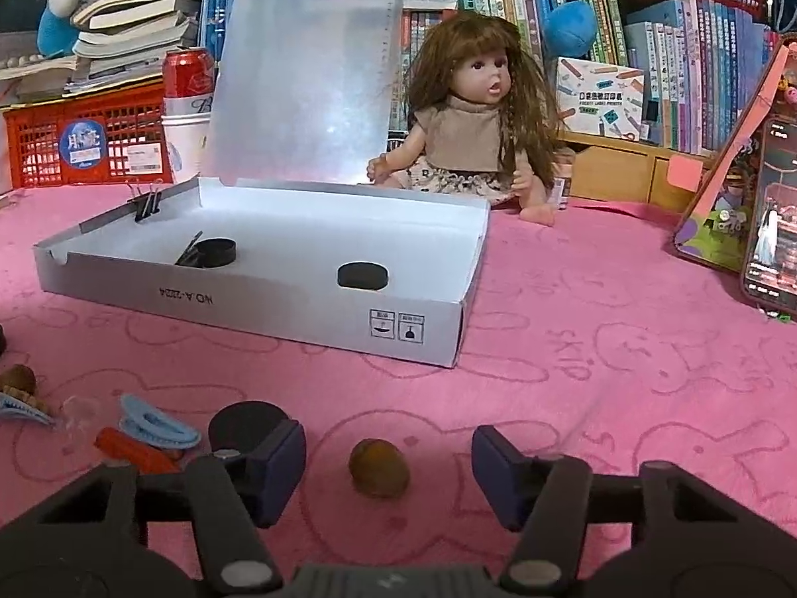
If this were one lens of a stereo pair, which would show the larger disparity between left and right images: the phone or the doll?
the phone
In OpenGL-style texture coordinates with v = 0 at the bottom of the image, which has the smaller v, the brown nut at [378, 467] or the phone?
the brown nut
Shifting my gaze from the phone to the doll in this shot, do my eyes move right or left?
left
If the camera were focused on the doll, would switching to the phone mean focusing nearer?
yes
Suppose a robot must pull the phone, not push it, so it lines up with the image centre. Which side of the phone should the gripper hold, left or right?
left
